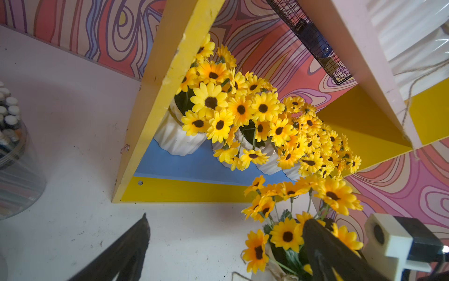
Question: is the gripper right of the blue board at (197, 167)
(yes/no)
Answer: Yes.

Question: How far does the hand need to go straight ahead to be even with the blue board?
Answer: Approximately 0.172 m.

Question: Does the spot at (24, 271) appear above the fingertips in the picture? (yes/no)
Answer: No.

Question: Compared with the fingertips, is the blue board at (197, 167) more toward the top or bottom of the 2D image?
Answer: Top.

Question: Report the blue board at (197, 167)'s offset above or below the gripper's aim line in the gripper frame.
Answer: 0.086 m down.

